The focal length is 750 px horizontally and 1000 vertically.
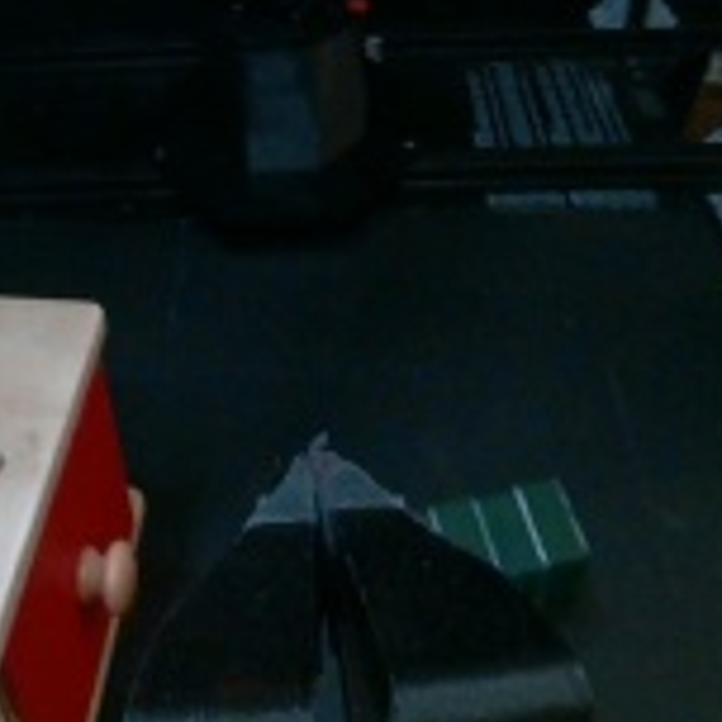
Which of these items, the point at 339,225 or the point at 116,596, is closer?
the point at 116,596

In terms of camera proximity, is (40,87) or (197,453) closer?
(197,453)

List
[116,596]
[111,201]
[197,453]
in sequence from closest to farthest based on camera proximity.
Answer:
[116,596], [197,453], [111,201]

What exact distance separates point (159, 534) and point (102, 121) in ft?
1.167

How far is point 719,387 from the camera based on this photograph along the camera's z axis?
1.569 ft

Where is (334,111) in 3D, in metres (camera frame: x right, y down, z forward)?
(-0.020, -0.138, 0.554)

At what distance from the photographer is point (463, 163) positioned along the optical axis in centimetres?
58.9

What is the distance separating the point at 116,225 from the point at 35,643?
13.32 inches

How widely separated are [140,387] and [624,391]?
304mm

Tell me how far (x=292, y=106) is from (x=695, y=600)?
1.148 feet

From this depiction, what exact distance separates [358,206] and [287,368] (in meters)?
0.124

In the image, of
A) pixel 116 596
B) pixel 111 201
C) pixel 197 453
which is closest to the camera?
pixel 116 596

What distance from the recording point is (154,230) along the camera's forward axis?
0.562 metres

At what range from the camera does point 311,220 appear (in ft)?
1.778

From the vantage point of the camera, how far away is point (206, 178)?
0.561 metres

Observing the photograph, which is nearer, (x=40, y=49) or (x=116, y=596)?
(x=116, y=596)

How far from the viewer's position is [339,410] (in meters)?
0.461

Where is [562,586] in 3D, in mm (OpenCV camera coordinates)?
(96, 81, 364)

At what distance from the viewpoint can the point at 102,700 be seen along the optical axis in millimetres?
347

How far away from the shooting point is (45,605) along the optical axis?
282mm

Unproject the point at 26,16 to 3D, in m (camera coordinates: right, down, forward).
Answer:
(-0.331, -0.256, 0.712)

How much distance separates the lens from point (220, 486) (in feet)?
1.395

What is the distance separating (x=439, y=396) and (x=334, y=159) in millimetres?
180
